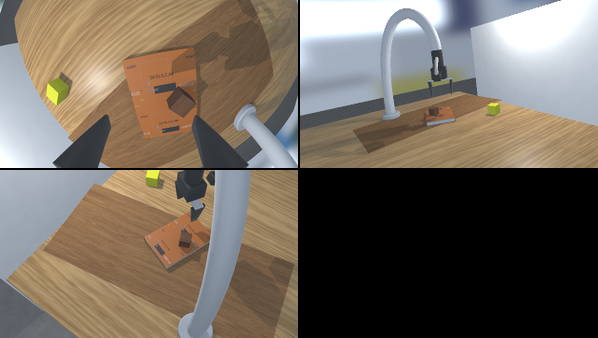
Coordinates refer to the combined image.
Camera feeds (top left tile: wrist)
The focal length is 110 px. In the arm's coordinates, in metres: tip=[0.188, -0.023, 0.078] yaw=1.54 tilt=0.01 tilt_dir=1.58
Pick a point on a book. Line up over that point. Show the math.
Book: pixel (158, 86)
Spot straight below the gripper: (150, 87)
Error right in the image: about 0.014 m
Error up in the image: about 0.001 m
Image right, in the arm's axes = (cos(yaw), sin(yaw)) = (cos(1.54), sin(1.54)) = (0.031, 1.000)
Image up, in the arm's axes = (-sin(yaw), cos(yaw)) = (-1.000, 0.031)
Move = error right * image right + error up * image up = 0.014 * (0.031, 1.000) + 0.001 * (-1.000, 0.031) = (-0.001, 0.014) m
New position = tip + move = (0.188, -0.023) + (-0.001, 0.014) = (0.187, -0.009) m
Distance to move = sqrt((-0.001)^2 + 0.014^2) = 0.014 m
Already lined up (within 0.02 m)? 0.014 < 0.02, so yes
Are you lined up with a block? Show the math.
Block: pixel (181, 102)
Spot straight below the gripper: (150, 87)
Error right in the image: about 0.046 m
Error up in the image: about -0.013 m
Image right, in the arm's axes = (cos(yaw), sin(yaw)) = (cos(1.54), sin(1.54)) = (0.031, 1.000)
Image up, in the arm's axes = (-sin(yaw), cos(yaw)) = (-1.000, 0.031)
Move = error right * image right + error up * image up = 0.046 * (0.031, 1.000) + (-0.013) * (-1.000, 0.031) = (0.014, 0.046) m
New position = tip + move = (0.188, -0.023) + (0.014, 0.046) = (0.202, 0.023) m
Distance to move = sqrt(0.014^2 + 0.046^2) = 0.048 m
Lined up (within 0.02 m)? 0.048 >= 0.02, so no
